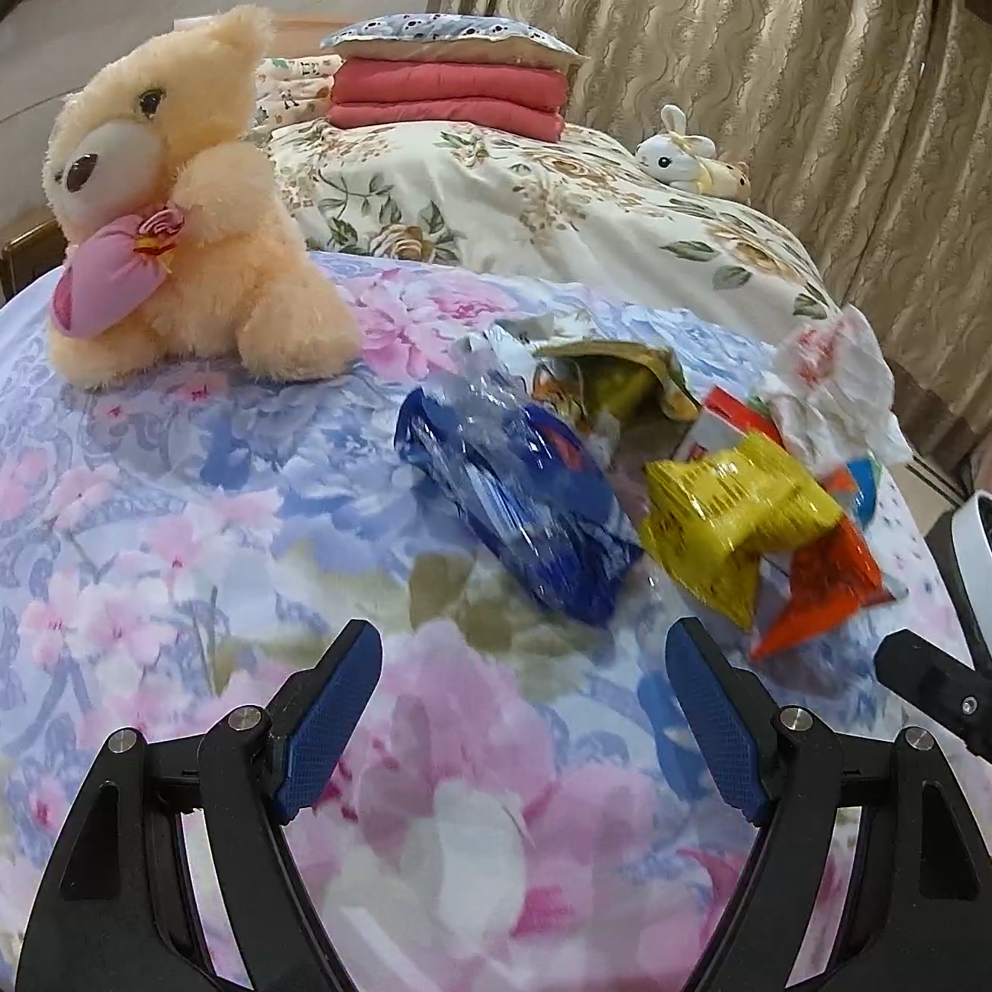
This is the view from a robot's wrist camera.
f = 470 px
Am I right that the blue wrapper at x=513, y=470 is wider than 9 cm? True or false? False.
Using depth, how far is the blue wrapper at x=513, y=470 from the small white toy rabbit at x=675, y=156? Approximately 101.7 cm.
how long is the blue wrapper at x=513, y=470 Approximately 9.5 cm.
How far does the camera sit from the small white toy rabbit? Approximately 77.0 cm.
